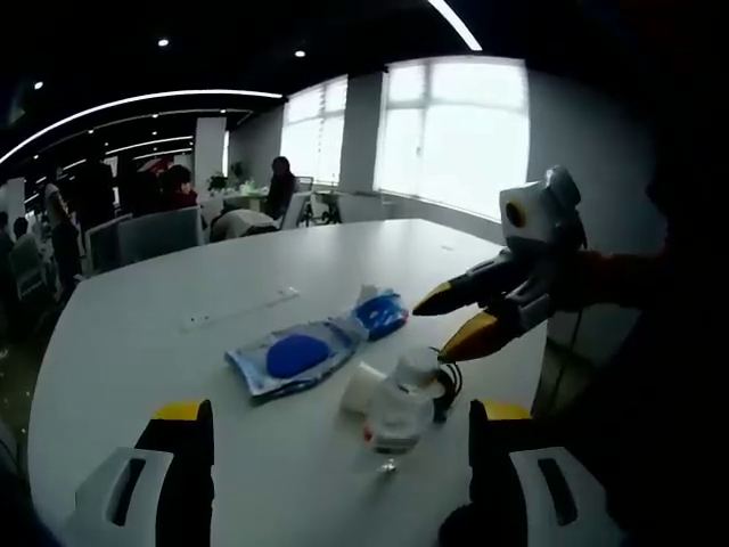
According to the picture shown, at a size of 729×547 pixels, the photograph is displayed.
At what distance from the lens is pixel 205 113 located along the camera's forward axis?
346.2cm

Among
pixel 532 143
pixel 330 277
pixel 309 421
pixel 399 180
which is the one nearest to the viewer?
pixel 309 421

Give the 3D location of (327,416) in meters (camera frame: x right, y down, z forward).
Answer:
(-0.037, 0.175, 0.295)

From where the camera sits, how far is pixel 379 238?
1.040 meters

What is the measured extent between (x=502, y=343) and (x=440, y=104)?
2.808 meters

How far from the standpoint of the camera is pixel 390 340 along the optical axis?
0.448 m

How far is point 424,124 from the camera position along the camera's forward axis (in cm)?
217.6

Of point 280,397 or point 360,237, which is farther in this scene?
point 360,237

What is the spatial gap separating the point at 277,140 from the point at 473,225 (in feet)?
13.366

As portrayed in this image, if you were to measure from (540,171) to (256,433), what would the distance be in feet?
7.741

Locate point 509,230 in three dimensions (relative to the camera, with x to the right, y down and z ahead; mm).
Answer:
(153, -56, 199)

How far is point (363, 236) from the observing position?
3.458 ft

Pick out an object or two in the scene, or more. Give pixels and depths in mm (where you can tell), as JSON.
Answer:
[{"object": "clear bottle", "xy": [402, 399]}, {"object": "small white cup", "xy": [361, 388], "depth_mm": 297}, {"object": "small blue pack", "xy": [382, 311], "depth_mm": 483}, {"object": "white strip", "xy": [242, 307], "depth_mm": 515}, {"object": "flat packet", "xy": [294, 357], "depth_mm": 371}, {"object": "white table", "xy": [147, 343]}]

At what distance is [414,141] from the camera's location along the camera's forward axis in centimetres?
235.2

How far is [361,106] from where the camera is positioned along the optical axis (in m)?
2.600

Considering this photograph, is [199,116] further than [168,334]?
Yes

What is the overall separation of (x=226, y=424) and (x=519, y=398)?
0.458 metres

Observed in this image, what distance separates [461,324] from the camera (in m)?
0.498
